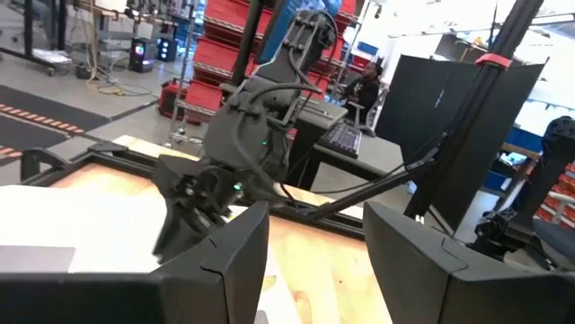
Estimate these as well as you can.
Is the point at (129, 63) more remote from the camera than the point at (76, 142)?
yes
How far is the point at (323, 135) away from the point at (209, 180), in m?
0.80
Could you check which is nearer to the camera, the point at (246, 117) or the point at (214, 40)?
point at (246, 117)
